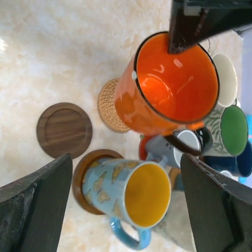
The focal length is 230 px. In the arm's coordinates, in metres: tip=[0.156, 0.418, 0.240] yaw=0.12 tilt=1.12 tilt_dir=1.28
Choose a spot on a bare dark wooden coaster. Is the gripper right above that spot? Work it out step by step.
Bare dark wooden coaster: pixel (64, 129)
Spot straight below the gripper: (26, 153)
Offset right in the image: about 0.052 m
Offset up in the image: about 0.037 m
Image right, in the arm's axes = (cos(yaw), sin(yaw)) = (cos(0.12), sin(0.12)) = (0.993, 0.120)
Image up, in the arm's axes = (-sin(yaw), cos(yaw)) = (-0.120, 0.993)
Move = offset right * image right + offset up * image up = 0.052 * (0.993, 0.120) + 0.037 * (-0.120, 0.993) = (0.047, 0.043) m
Target = tip + move = (0.156, 0.418) + (0.047, 0.043) = (0.203, 0.461) m
Distance to move = sqrt(0.047^2 + 0.043^2) = 0.064 m
Lined up (within 0.02 m)? 0.064 >= 0.02, so no
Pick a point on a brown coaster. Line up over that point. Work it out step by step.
Brown coaster: pixel (83, 171)
Spot straight below the gripper: (26, 153)
Offset right in the image: about 0.083 m
Offset up in the image: about -0.028 m
Image right, in the arm's axes = (cos(yaw), sin(yaw)) = (cos(0.12), sin(0.12)) = (0.993, 0.120)
Image up, in the arm's axes = (-sin(yaw), cos(yaw)) = (-0.120, 0.993)
Move = offset right * image right + offset up * image up = 0.083 * (0.993, 0.120) + (-0.028) * (-0.120, 0.993) = (0.086, -0.018) m
Target = tip + move = (0.156, 0.418) + (0.086, -0.018) = (0.242, 0.400) m
Distance to move = sqrt(0.086^2 + (-0.018)^2) = 0.088 m
Lined up to begin with (within 0.02 m)? 0.088 >= 0.02, so no
